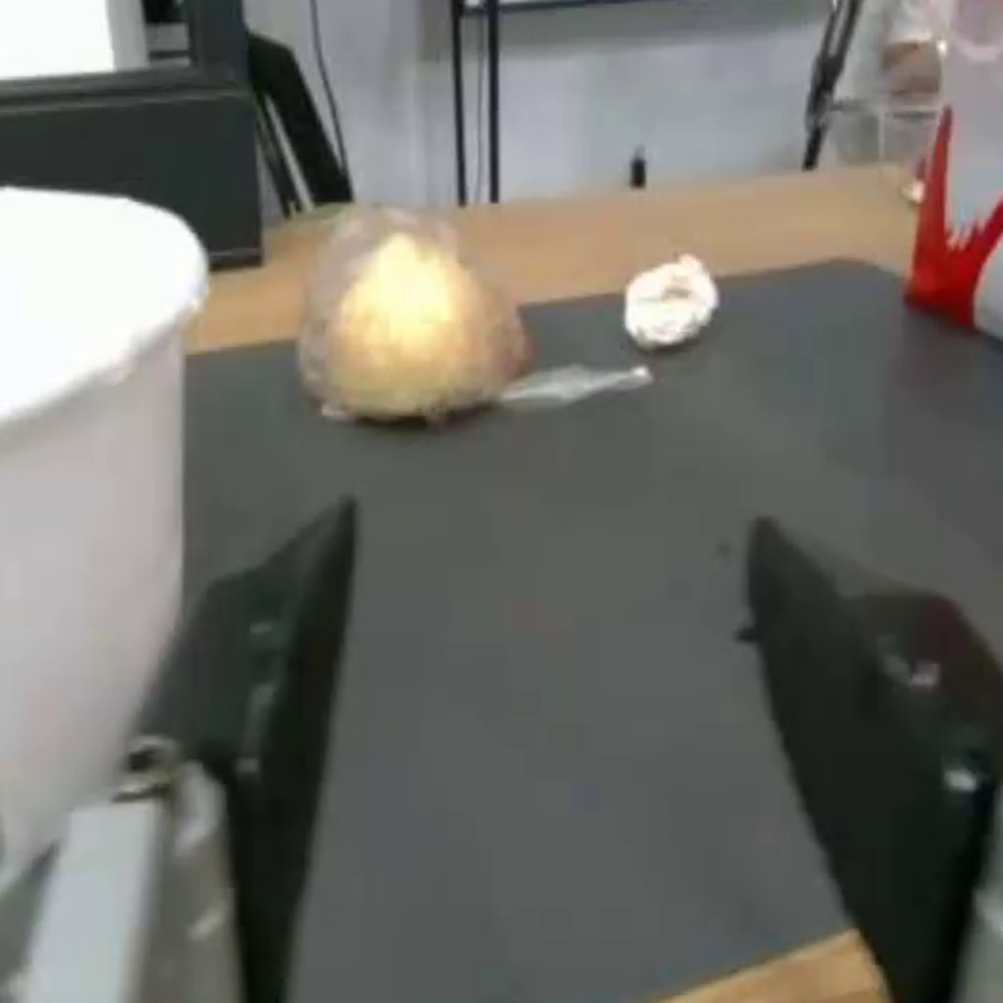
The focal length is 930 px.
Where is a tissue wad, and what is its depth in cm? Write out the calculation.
Location: (672, 300)
Opposite edges: (624, 325), (715, 284)
Span in the image = √((715 - 624)² + (325 - 284)²) = 100 px
Physical span ≈ 5.2 cm
Depth = focal length · physical span / span in the image = 930 · 5.2 / 100 = 48.4 cm
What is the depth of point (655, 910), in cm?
20.7
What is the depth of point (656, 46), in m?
3.47
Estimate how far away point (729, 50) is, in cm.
357.6
